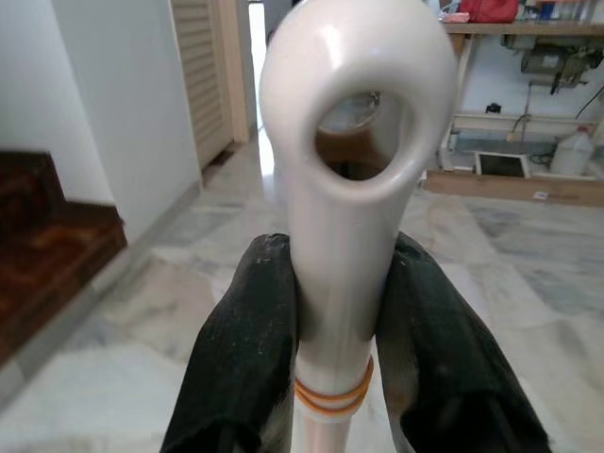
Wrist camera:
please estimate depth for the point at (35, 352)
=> 91.8 cm
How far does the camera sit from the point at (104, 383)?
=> 90.7 cm
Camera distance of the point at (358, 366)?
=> 9.7 cm
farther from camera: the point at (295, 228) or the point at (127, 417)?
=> the point at (127, 417)
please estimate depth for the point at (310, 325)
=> 8.4 cm
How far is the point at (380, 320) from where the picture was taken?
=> 8.6 cm
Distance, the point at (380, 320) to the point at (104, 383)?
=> 101.7 cm
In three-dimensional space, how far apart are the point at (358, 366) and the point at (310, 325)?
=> 2.3 cm
